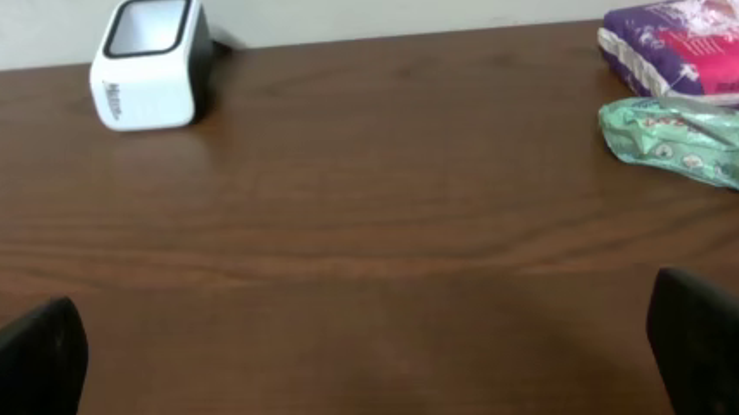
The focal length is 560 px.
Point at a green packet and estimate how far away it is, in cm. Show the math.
Location: (703, 140)
Edges: (686, 175), (701, 104)
Apparent size = √((701 − 686)² + (175 − 104)²) = 73 px
True size ≈ 4.7 cm
Distance = focal length × true size ÷ apparent size = 560 × 4.7 ÷ 73 = 36.1 cm
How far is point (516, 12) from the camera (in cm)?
59.8
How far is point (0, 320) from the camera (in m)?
0.329
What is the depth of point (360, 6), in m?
0.605
